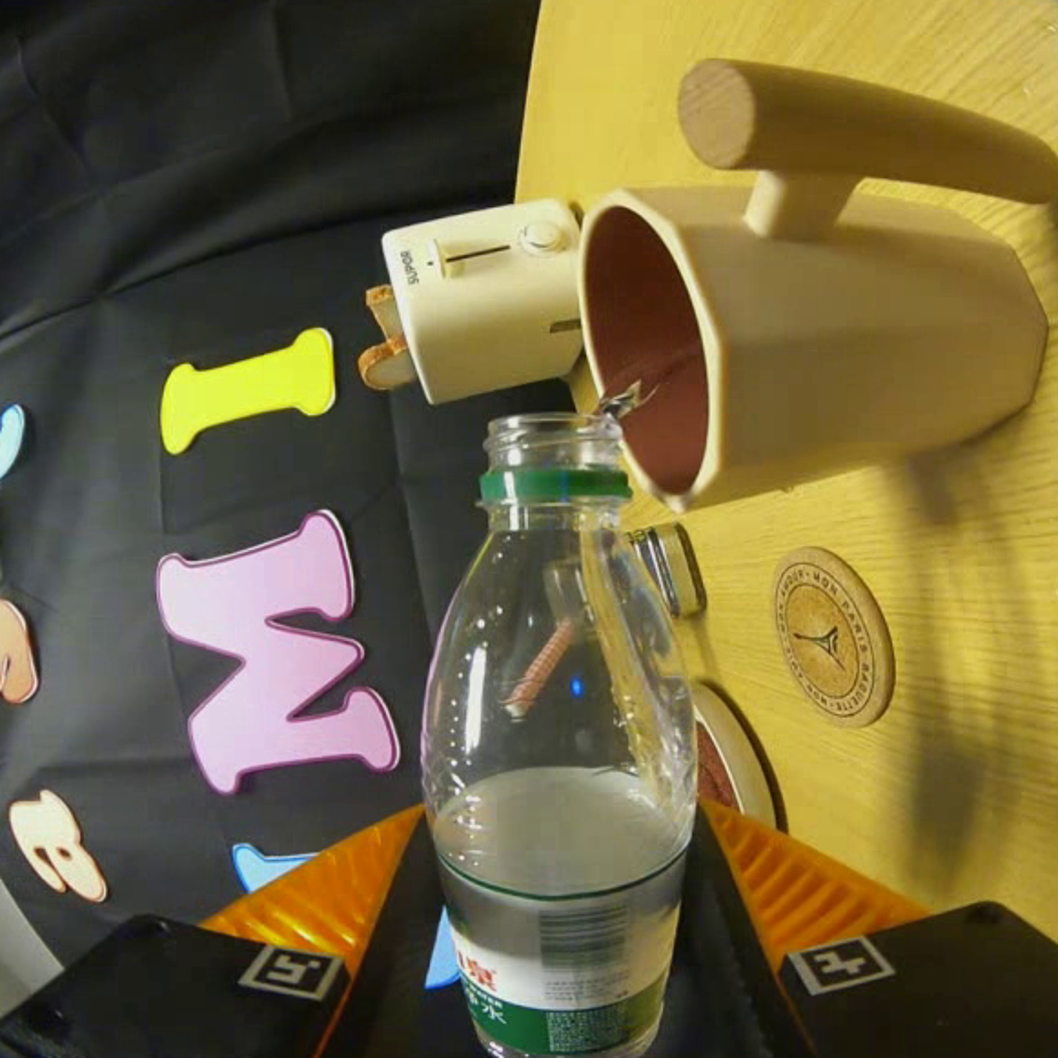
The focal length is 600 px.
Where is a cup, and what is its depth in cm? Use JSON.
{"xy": [811, 343], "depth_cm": 9.2}
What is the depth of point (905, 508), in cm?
19.7
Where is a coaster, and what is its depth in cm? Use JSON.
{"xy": [833, 636], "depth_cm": 26.1}
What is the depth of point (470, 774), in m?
0.106
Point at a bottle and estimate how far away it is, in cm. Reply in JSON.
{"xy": [558, 745], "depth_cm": 10.4}
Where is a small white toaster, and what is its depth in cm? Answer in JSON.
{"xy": [483, 297], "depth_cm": 39.7}
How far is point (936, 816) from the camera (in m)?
0.203
